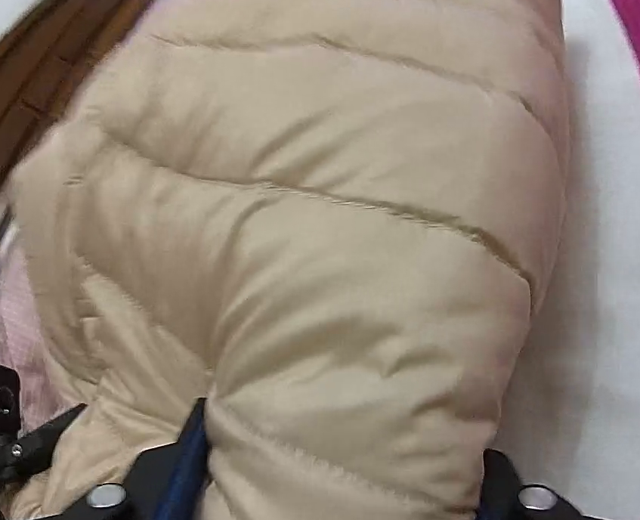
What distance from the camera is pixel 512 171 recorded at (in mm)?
96

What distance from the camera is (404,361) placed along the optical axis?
7.9cm

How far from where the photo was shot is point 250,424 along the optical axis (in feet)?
0.283

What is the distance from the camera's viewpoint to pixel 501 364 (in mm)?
83

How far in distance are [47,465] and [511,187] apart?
189 millimetres

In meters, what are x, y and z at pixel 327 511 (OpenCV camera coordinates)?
(0.001, 0.043, 0.070)

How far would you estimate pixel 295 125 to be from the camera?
110 millimetres

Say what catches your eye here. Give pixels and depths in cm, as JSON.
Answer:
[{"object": "beige puffer jacket", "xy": [312, 238], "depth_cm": 9.6}]

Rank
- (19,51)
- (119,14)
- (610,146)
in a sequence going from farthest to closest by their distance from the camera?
(119,14) → (19,51) → (610,146)

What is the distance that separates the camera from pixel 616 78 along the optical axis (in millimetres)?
147

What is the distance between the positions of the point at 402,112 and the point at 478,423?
0.231 feet

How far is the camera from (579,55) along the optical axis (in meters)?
0.170

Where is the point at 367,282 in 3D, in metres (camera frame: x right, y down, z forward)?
(0.009, 0.004, 0.087)

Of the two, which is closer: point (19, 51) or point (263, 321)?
point (263, 321)

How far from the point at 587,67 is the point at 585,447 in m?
0.154

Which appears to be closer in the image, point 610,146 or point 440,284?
point 440,284

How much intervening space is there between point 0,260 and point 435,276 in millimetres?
1262

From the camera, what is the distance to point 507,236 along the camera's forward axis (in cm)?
9.1
